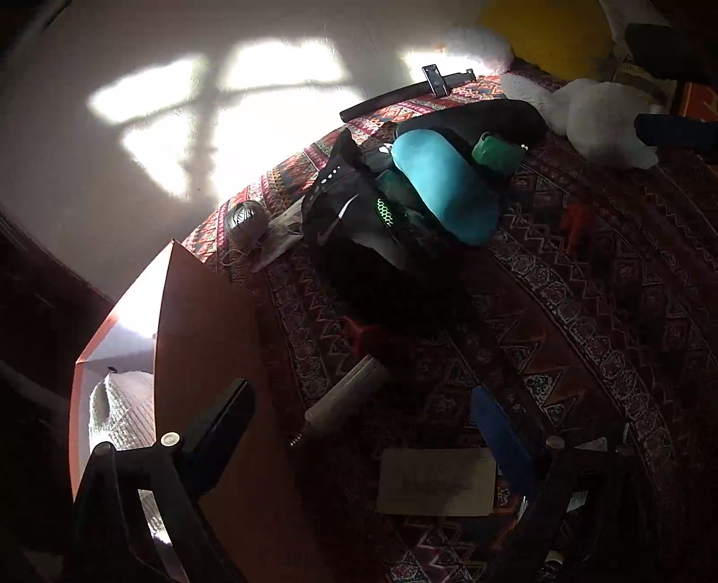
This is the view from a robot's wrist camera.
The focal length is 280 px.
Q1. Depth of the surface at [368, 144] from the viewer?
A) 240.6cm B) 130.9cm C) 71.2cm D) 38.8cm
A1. D)

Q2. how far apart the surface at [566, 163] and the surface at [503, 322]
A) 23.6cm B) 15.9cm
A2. A)

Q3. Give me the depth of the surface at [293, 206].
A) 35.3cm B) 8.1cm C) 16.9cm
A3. A)

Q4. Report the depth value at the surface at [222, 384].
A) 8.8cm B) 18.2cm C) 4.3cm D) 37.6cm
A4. B)

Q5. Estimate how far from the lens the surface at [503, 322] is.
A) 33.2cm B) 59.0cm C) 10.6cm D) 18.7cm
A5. D)

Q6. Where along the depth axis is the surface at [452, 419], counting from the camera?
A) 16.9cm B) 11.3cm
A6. A)

